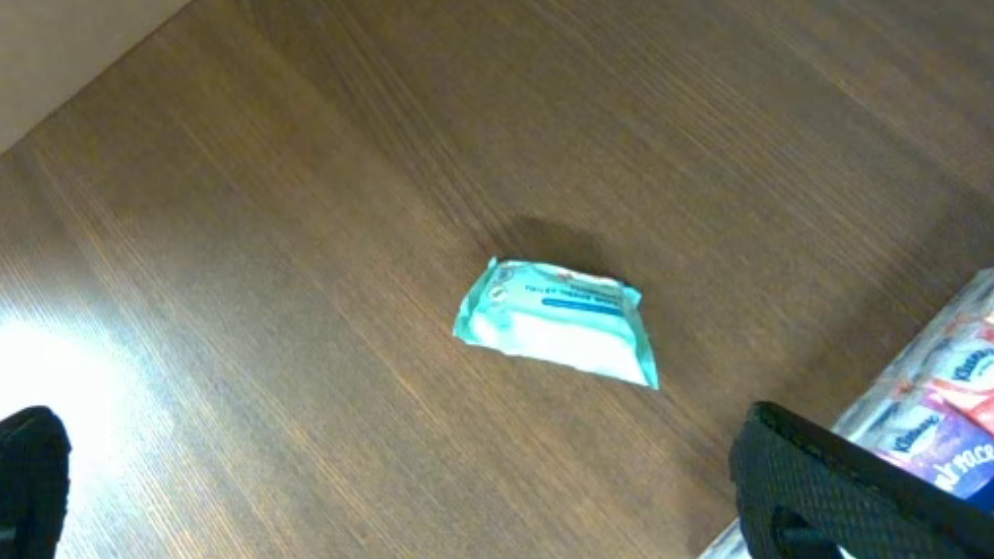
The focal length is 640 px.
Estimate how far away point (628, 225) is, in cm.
45.0
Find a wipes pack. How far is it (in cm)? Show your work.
Position in the image: (558, 317)
Endpoints: (466, 295), (649, 337)
Span in pixels = sqrt((649 - 466)**2 + (337 - 295)**2) = 188 px
Actual span ~ 11.5 cm
Distance from the camera = focal length * actual span / span in pixels = 640 * 11.5 / 188 = 39.1 cm
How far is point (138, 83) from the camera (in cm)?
52.4
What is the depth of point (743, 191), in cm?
44.8
